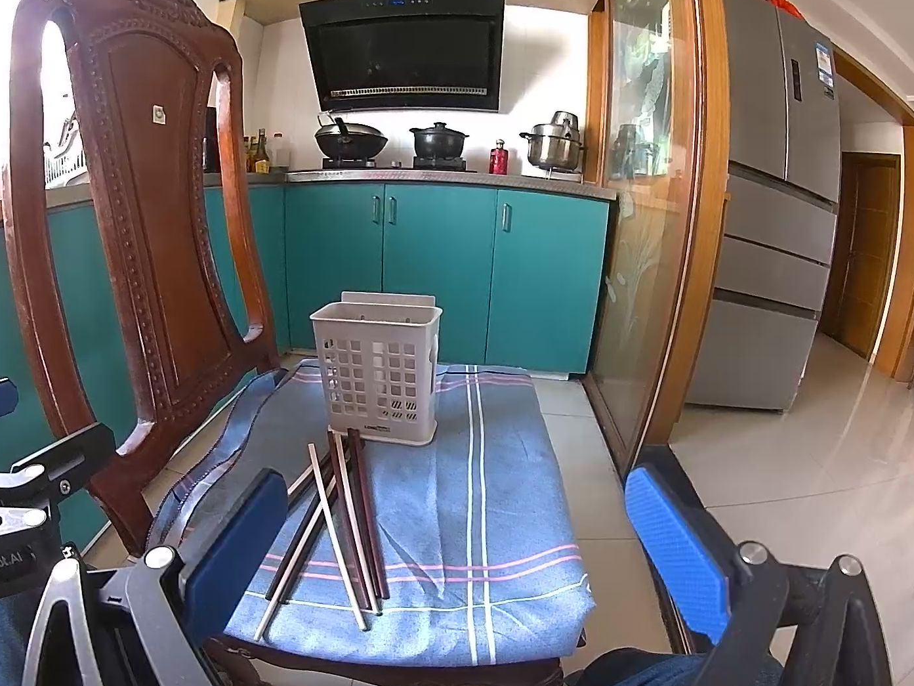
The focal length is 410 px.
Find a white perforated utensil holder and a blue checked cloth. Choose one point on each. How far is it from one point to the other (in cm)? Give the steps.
White perforated utensil holder: at (374, 341), depth ≈ 43.0 cm
Blue checked cloth: at (488, 581), depth ≈ 28.6 cm
Difference across the image ≈ 22.6 cm
Depth difference = 43.0 - 28.6 = 14.4 cm
Distance = √(difference across the image² + depth difference²) = √(22.6² + 14.4²) = 26.8 cm
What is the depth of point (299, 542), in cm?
31.6
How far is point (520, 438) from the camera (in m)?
0.473
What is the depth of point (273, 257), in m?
1.388
